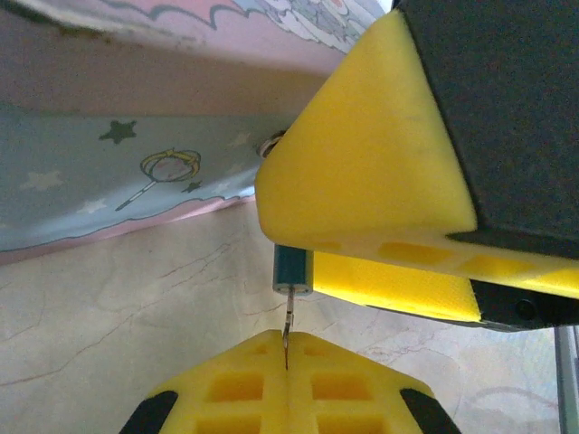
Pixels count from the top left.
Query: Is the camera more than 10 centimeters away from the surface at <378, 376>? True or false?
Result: false
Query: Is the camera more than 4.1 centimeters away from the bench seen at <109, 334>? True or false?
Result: true
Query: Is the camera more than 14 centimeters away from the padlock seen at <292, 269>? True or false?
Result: false
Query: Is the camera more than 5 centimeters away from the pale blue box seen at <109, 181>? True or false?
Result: true
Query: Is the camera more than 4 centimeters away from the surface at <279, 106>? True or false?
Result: true
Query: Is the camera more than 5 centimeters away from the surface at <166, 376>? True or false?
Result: true
